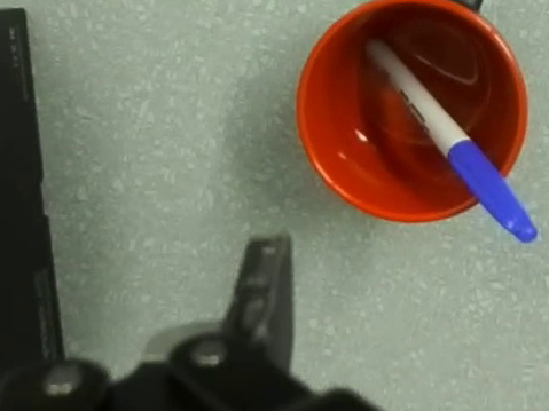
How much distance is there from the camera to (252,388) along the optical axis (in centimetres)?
11.0

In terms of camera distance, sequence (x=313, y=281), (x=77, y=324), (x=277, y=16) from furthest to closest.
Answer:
(x=77, y=324) > (x=313, y=281) > (x=277, y=16)

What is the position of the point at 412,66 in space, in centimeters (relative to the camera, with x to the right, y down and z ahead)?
(6.4, -6.5, 38.6)

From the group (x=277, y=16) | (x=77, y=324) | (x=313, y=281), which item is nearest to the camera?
(x=277, y=16)

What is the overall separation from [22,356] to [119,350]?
0.053 metres

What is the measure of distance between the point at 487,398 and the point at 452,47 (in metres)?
0.181

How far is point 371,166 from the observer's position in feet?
1.191

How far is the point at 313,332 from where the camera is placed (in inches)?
17.39

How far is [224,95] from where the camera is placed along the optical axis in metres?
0.419

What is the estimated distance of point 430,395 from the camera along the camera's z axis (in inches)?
17.11

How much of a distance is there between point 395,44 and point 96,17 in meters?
0.151

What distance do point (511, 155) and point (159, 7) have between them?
197 millimetres

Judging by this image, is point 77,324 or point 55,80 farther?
point 77,324

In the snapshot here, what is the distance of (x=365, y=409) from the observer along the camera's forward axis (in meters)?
0.097

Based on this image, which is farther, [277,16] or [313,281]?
[313,281]

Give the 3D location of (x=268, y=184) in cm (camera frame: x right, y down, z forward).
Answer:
(-0.2, -1.1, 42.6)

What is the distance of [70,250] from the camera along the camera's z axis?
464 millimetres

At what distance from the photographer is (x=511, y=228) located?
11.15 inches

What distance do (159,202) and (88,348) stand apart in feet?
0.320

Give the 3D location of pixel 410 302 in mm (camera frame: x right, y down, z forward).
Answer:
(69, 49, 424)

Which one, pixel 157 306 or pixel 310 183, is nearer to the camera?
pixel 310 183

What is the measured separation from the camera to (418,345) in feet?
1.407

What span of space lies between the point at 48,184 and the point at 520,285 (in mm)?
250
